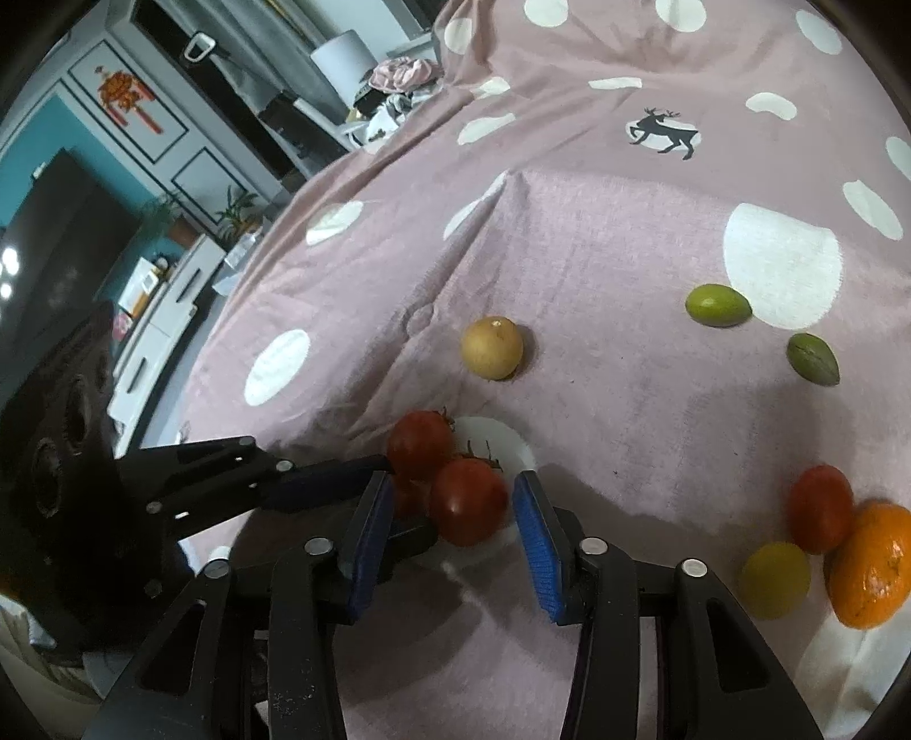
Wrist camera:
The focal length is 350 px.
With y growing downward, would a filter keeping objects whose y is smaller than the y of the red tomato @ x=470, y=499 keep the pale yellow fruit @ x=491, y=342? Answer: yes
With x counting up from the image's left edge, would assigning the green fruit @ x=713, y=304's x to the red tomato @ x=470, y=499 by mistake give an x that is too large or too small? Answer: too large
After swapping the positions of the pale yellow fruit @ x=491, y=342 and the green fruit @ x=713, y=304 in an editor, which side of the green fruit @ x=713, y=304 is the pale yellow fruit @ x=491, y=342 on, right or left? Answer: right
